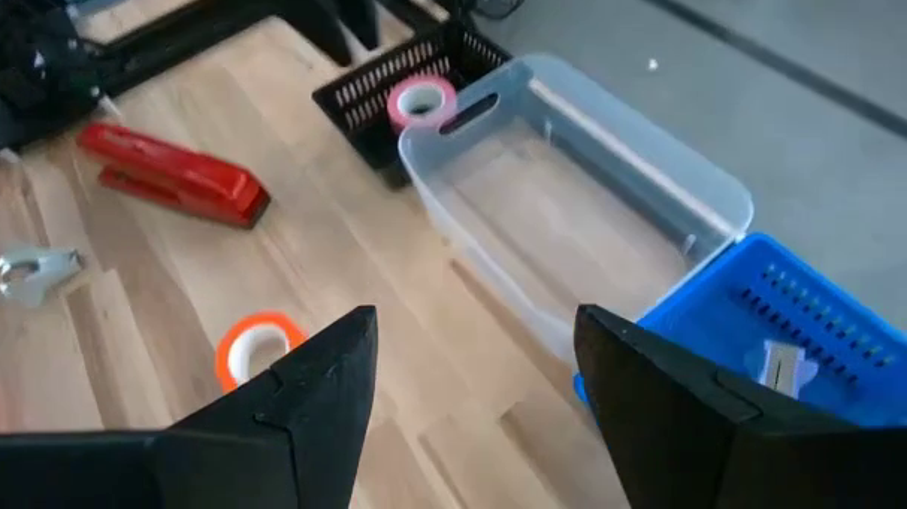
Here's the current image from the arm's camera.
To approach the blue bin near (759, 297), should a gripper at the image's centre head left or right in the picture?
right
Would nudging the roll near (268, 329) a little to the right in the camera's view make the gap between the roll and the gripper smaller or larger?
smaller
Going by the picture, should the roll be shifted right or left to make it more off-centre?
left
In a selfie-style mirrored version of this photo, is the blue bin near (759, 297) on the left side?
yes
